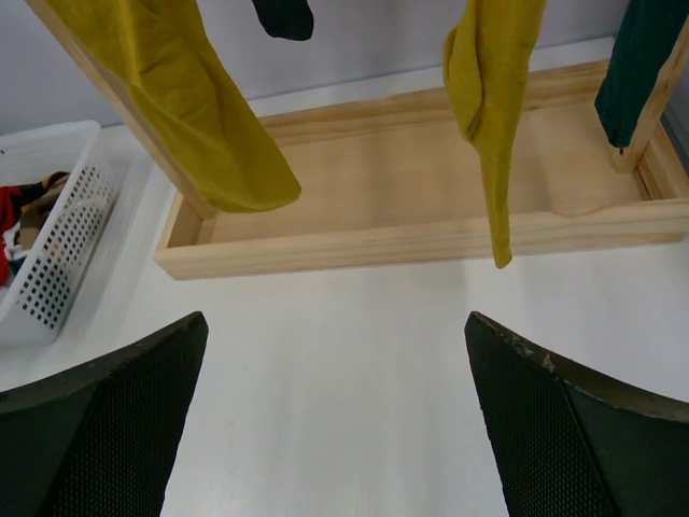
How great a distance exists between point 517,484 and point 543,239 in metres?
0.357

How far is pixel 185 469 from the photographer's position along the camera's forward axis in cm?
40.7

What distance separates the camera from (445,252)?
45.0 cm

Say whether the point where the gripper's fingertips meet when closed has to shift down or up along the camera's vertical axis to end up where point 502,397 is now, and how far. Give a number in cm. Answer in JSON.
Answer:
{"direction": "down", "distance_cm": 1.8}

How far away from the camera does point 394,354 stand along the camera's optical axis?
41.9cm

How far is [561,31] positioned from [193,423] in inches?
28.48

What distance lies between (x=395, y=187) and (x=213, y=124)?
318 mm

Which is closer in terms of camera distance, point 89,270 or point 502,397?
point 502,397

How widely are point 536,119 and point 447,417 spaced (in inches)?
15.46

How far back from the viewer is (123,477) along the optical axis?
0.094 meters

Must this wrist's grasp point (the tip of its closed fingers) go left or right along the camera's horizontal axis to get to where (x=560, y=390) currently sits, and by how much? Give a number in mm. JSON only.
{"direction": "right", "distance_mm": 48}

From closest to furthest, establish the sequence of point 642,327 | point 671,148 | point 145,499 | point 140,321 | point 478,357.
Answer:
point 145,499 → point 478,357 → point 642,327 → point 671,148 → point 140,321

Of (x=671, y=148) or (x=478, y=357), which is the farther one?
(x=671, y=148)

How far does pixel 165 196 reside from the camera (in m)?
0.641

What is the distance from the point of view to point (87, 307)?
55.6 centimetres

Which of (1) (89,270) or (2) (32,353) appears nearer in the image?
(2) (32,353)

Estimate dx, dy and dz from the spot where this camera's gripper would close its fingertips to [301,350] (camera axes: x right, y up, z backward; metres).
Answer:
(-0.041, -0.073, -0.297)

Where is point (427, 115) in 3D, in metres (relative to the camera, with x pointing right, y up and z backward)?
(0.113, 0.198, -0.569)

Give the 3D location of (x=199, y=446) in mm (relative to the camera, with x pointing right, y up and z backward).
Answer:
(-144, -183, -416)

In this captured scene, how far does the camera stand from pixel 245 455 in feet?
1.313

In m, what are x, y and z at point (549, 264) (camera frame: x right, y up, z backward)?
(0.211, -0.002, -0.432)

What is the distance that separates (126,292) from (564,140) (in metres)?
0.588

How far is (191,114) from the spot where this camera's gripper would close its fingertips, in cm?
15.8

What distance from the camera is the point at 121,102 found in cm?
42.4

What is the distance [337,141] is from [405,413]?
38.6 cm

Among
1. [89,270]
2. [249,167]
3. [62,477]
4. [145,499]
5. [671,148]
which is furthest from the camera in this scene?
[89,270]

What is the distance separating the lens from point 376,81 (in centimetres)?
67.3
